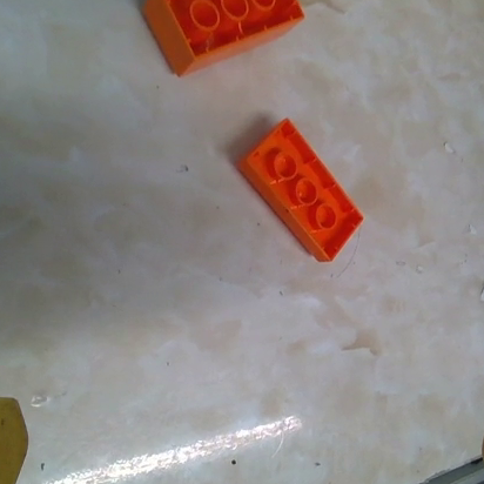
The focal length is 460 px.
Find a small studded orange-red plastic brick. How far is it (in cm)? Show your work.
Pixel: (284, 169)
Endpoints: (262, 142), (345, 241)
Size in pixels = sqrt((345 - 262)**2 + (241 - 142)**2) = 129 px
Actual size ~ 6.2 cm
Distance from the camera = focal length * actual size / size in pixels = 460 * 6.2 / 129 = 22.1 cm
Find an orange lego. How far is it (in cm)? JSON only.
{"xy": [206, 17], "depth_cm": 18.9}
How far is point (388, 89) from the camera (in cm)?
26.5
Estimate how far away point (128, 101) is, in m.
0.19
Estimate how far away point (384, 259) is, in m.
0.26
